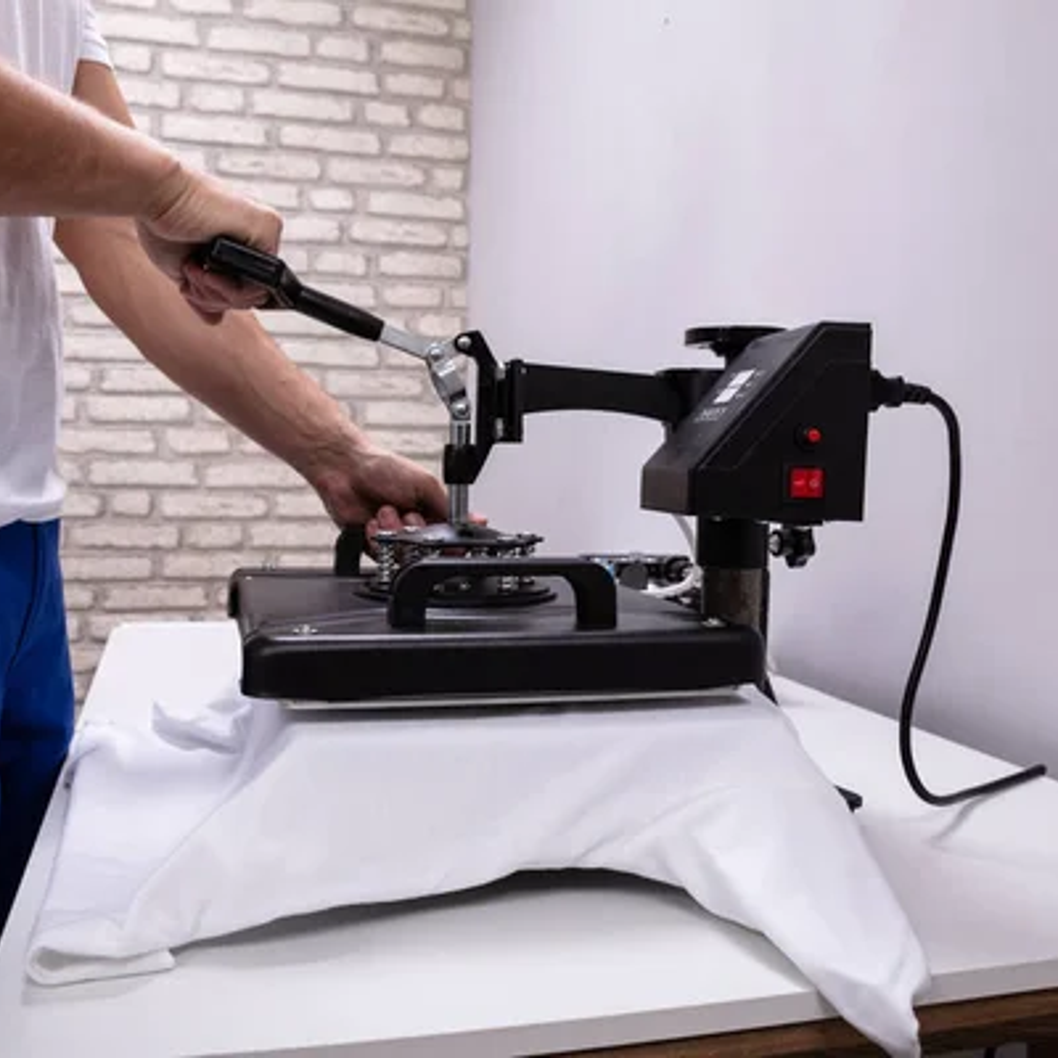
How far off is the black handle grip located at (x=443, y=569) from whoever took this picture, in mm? The black handle grip located at (x=443, y=569) sits about 895 mm away.
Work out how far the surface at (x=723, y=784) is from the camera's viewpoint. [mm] 863 mm or so.
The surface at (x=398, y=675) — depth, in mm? 855 mm from the camera.
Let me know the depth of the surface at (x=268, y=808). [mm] Close to 822 mm.
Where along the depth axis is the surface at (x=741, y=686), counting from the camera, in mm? It's about 917 mm away.
